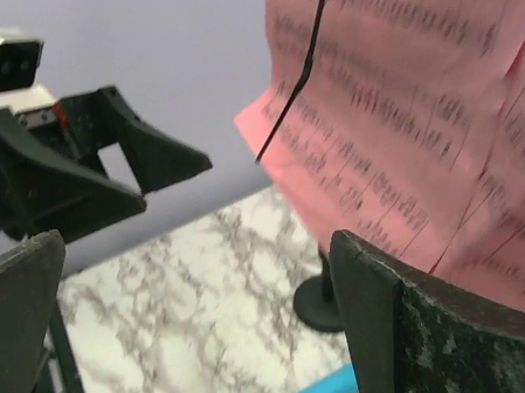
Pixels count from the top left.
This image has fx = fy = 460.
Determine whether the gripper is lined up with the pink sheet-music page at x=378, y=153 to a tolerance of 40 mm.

No

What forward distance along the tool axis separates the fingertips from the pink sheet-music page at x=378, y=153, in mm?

Around 74 mm to go.

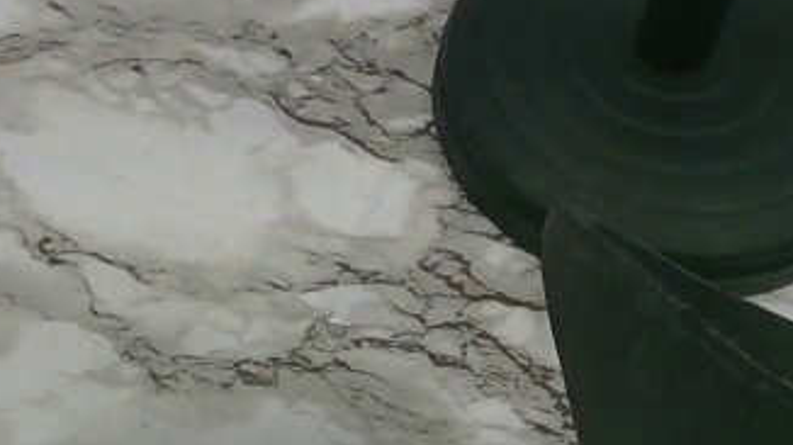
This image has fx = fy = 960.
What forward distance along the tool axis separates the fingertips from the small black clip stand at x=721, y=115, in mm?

Around 55 mm to go.

